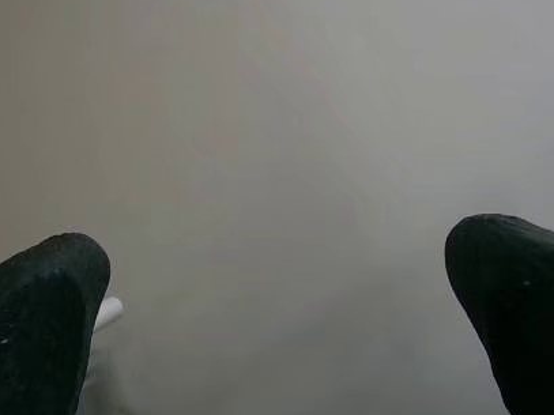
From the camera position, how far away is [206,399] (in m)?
0.956

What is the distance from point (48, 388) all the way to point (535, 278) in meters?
0.067

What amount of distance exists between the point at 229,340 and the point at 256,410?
124mm

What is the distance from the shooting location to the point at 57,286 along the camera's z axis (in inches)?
3.03

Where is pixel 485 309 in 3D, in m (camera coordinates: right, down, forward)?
(0.033, 0.016, 0.091)

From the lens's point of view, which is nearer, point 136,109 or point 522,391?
point 522,391

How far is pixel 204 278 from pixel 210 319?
0.072 meters

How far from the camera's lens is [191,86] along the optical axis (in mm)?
800

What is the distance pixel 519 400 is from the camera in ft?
0.275

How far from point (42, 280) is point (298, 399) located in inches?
33.37

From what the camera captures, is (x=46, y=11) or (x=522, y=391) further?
(x=46, y=11)

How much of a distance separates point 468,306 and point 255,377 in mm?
836

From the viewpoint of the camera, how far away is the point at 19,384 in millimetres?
66

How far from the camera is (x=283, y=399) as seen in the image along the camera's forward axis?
881mm

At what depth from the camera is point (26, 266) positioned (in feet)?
0.252

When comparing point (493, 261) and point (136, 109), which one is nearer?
point (493, 261)

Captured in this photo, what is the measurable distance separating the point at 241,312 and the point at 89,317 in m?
0.777

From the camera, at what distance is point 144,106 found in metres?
0.830

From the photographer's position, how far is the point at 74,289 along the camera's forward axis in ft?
0.265

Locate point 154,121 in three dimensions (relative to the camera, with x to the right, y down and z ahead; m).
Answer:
(-0.187, -0.131, 0.831)

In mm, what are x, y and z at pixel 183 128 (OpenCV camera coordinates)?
(-140, -118, 817)
